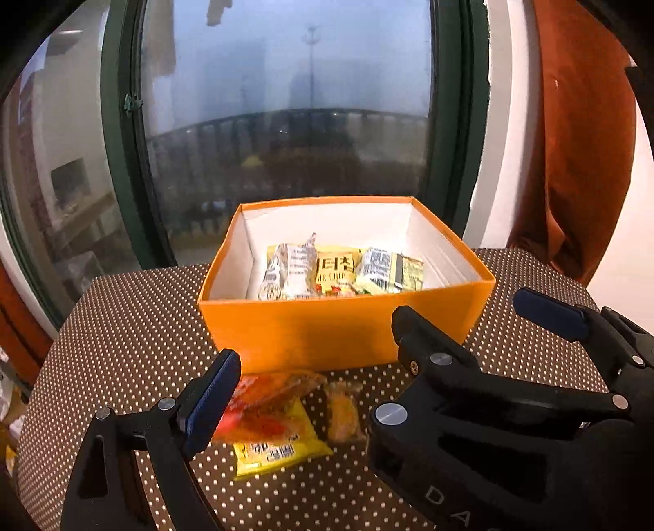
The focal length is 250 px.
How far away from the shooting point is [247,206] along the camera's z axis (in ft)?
1.28

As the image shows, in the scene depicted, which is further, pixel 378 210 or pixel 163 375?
pixel 378 210

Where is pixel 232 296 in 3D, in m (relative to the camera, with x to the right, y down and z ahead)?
(-0.119, 0.015, 0.294)

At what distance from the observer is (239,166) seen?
1.802ft

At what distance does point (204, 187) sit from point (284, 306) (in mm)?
534

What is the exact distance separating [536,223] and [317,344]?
0.65m

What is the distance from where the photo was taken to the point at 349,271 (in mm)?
328

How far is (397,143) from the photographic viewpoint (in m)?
0.56

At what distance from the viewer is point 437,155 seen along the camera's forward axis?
55.3 centimetres

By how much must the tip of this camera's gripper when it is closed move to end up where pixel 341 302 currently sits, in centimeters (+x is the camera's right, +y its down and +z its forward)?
(1.0, -2.0, 8.1)

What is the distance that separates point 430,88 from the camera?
45.5 cm

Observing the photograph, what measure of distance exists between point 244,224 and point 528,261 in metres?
0.65

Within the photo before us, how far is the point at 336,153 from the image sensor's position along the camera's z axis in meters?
0.56

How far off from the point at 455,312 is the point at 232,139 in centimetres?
59.0

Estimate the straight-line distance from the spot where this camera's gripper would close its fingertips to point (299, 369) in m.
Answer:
0.17

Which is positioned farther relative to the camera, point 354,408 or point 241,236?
point 241,236

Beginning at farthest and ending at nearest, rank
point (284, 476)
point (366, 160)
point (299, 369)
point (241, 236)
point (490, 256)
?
point (366, 160) → point (490, 256) → point (241, 236) → point (299, 369) → point (284, 476)

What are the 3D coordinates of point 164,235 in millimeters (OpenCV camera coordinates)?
(-482, -143, 609)

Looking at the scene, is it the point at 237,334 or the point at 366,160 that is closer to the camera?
the point at 237,334

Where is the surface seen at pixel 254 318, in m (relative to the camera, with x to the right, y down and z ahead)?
(-0.067, 0.030, 0.215)

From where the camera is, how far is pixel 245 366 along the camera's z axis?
10.42 inches

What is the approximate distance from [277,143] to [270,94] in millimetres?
127

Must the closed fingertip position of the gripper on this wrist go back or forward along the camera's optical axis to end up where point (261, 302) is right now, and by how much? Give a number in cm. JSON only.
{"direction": "forward", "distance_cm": 7.4}

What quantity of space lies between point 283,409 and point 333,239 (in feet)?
1.05

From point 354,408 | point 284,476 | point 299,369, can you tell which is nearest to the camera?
point 284,476

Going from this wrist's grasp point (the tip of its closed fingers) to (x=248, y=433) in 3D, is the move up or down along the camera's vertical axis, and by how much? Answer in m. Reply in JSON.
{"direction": "down", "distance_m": 0.086}

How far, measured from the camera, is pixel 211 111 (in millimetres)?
444
